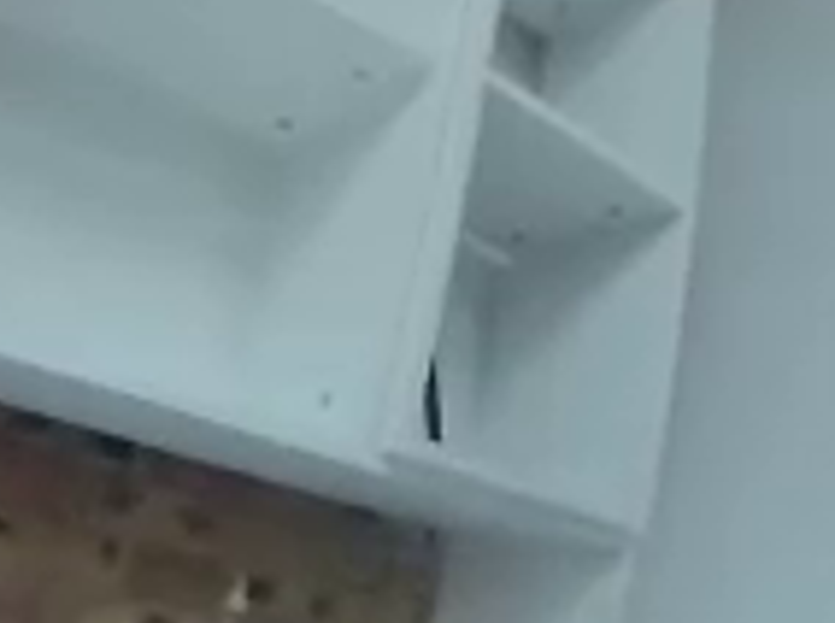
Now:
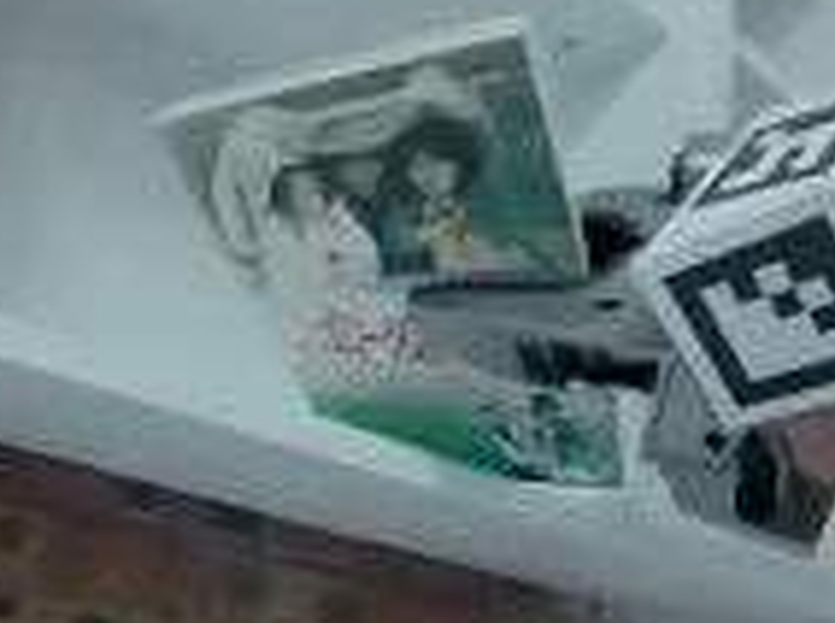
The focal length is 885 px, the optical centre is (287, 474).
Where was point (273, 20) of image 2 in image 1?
[138, 54]
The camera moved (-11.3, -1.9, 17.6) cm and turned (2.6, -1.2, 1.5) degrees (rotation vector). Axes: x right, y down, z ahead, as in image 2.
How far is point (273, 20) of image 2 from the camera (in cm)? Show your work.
Same point in image 1: (138, 54)
Lens distortion: too large to triangulate
Depth ≈ 56.4 cm
